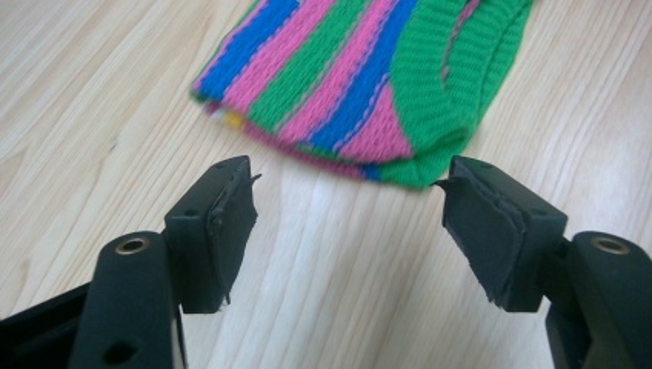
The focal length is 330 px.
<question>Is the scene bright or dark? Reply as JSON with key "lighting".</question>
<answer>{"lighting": "bright"}</answer>
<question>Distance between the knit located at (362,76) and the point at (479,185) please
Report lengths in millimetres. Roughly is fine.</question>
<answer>Around 86 millimeters.</answer>
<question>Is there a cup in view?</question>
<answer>No, there is no cup in view.</answer>
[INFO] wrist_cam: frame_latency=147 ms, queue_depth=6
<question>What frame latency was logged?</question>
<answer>The logged frame latency was 147 ms.</answer>
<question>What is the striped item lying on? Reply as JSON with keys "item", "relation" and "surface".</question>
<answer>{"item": "striped knit item", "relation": "on", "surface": "light wood-grain surface"}</answer>
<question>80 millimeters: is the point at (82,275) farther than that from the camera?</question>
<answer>Yes.</answer>
